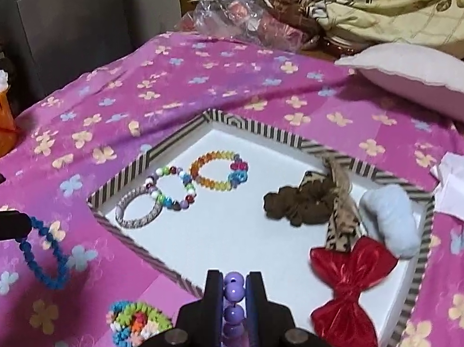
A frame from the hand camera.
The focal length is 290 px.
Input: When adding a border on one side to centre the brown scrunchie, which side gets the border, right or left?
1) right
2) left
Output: 1) right
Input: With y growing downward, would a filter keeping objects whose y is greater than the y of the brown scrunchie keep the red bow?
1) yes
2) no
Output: 1) yes
